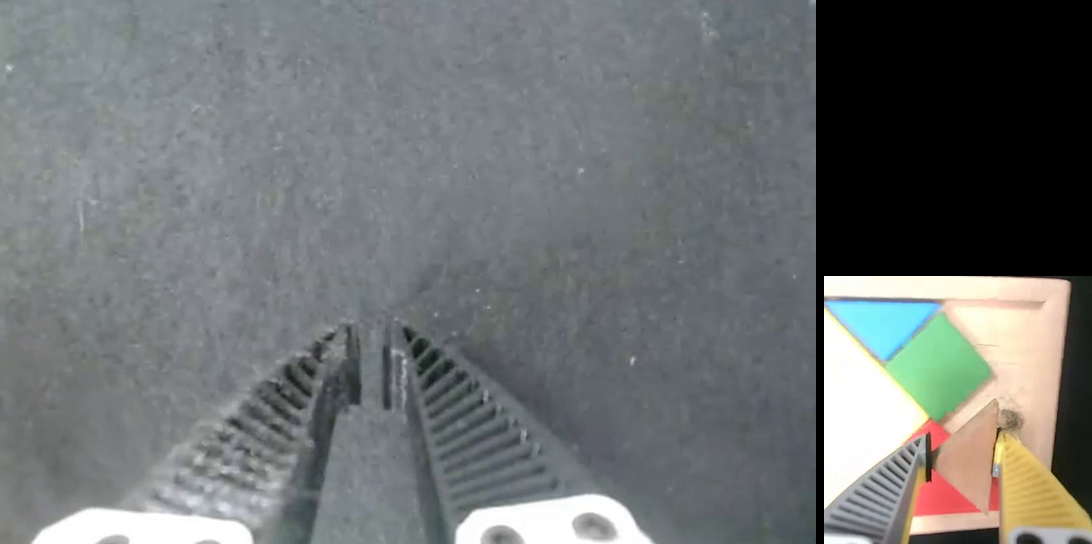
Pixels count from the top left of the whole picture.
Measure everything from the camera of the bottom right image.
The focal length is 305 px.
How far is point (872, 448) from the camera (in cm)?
14.0
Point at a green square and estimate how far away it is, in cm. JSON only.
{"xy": [938, 373], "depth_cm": 13.7}
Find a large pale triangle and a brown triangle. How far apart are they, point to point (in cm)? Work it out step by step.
Large pale triangle: pixel (841, 414), depth ≈ 13.6 cm
Brown triangle: pixel (968, 461), depth ≈ 11.8 cm
Difference in the image plane ≈ 5.8 cm
Depth difference = 13.6 - 11.8 = 1.8 cm
Straight-line distance = √(difference in the image plane² + depth difference²) = √(5.8² + 1.8²) = 6.1 cm
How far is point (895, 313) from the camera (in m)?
0.132
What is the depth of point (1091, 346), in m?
0.152
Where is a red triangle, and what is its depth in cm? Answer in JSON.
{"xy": [938, 495], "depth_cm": 15.1}
